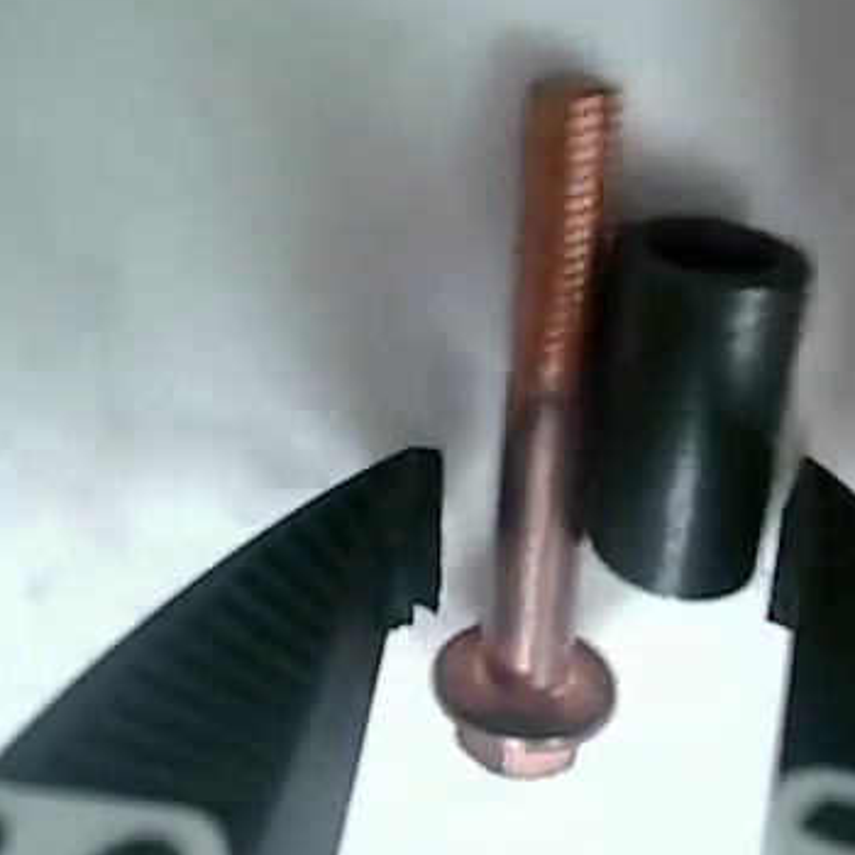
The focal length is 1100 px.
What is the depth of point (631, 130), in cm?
12.1
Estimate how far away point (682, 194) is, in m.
0.12
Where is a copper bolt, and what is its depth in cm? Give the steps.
Position in the image: (526, 692)
Edge pixels: (524, 778), (527, 98)
Apparent span = √((527 − 524)² + (778 − 98)²) = 680 px
Physical span ≈ 8.4 cm
Depth = focal length × physical span ÷ apparent span = 1100 × 8.4 ÷ 680 = 13.6 cm
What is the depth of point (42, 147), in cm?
12.1
